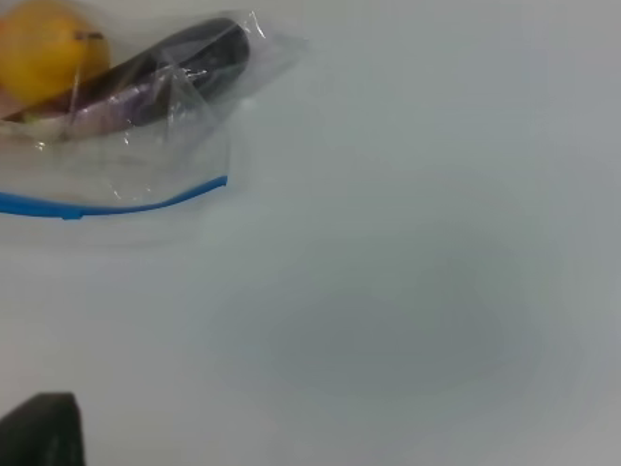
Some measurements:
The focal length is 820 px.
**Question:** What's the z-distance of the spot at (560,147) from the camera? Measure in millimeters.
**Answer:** Somewhere near 506 mm.

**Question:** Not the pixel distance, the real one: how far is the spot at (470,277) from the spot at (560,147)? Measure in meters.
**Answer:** Just about 0.116 m.

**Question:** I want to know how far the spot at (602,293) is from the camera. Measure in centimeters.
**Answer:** Estimated at 44.0 cm.

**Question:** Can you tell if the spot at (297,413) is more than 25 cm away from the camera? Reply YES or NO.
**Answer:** YES.

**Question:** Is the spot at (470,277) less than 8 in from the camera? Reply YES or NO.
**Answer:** NO.

